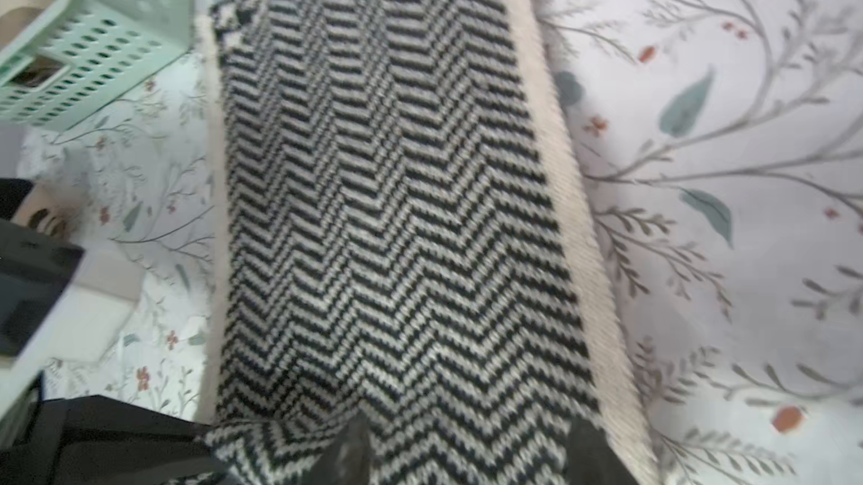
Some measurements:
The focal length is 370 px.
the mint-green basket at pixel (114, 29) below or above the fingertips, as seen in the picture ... above
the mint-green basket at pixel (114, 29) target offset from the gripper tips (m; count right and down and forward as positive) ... -0.283, -0.089, +0.264
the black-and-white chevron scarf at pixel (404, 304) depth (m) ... 0.196
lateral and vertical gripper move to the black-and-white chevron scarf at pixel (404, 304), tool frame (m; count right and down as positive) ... -0.035, +0.032
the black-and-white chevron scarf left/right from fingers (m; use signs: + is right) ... -0.035
